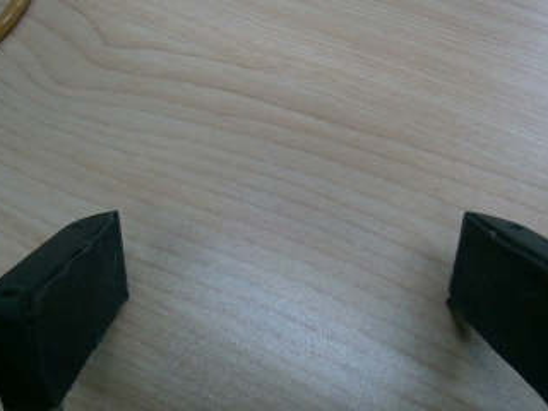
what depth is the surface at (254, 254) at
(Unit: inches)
4 in

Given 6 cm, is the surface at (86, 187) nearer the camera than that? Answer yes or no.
no

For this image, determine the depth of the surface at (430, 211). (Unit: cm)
11 cm

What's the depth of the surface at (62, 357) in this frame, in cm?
6 cm

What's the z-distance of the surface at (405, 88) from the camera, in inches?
5 in

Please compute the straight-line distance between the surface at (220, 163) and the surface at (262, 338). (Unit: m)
0.05 m

